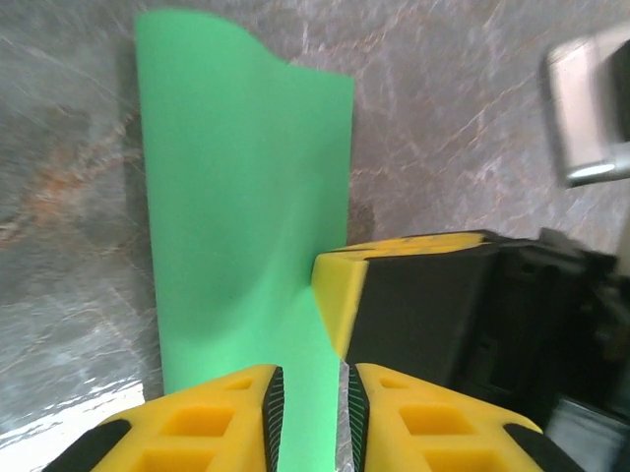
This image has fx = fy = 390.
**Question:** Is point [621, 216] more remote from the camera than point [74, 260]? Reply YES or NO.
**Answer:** YES

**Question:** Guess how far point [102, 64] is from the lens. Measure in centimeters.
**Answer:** ~10 cm

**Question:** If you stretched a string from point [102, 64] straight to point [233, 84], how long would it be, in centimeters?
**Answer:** ~4 cm

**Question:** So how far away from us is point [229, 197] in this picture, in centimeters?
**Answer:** ~12 cm

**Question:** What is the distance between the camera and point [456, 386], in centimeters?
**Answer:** ~11 cm

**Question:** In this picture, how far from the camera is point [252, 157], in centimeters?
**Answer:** ~12 cm

